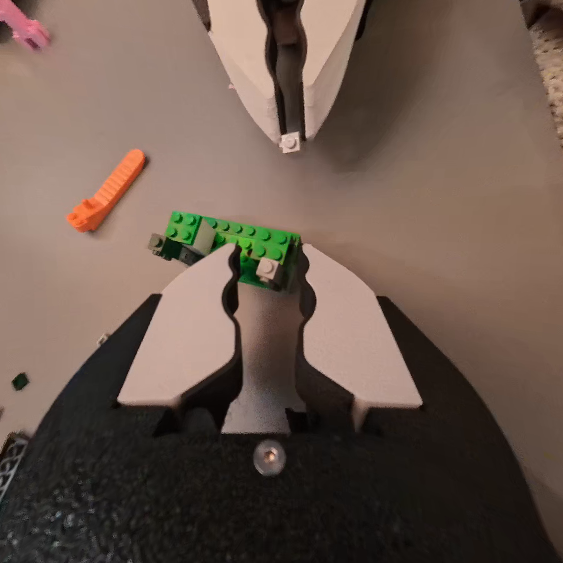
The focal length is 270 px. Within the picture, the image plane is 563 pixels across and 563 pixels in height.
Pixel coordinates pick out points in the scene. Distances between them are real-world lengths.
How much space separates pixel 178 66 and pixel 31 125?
14.5 centimetres

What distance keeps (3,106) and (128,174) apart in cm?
18.2

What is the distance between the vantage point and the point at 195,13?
8.63 inches

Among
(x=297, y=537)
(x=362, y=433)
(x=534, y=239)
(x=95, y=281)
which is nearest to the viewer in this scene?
(x=297, y=537)

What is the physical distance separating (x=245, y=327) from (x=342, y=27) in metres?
0.145

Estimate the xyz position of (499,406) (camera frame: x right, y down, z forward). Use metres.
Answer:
(0.099, 0.057, 0.135)

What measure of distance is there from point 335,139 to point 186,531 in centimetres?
19.2

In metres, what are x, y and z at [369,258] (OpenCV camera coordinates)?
(0.049, -0.014, 0.158)

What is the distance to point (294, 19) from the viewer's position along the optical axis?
152mm

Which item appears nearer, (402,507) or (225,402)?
(402,507)

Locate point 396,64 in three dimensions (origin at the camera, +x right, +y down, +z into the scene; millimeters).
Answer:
(76, -145, 178)

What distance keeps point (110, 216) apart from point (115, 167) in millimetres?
41

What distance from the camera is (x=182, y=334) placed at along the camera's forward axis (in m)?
0.079

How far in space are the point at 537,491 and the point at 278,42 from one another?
269 millimetres

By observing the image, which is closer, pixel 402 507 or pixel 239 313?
pixel 402 507

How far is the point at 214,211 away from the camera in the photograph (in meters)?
0.179

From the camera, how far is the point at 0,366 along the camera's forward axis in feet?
0.595

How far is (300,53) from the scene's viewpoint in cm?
19.3

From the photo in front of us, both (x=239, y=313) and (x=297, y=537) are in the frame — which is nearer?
(x=297, y=537)

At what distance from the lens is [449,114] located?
16.6 centimetres

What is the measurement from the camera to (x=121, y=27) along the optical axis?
0.231 metres

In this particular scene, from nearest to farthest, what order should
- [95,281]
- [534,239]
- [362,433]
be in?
[362,433] → [534,239] → [95,281]

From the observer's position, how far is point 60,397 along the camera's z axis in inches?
2.43
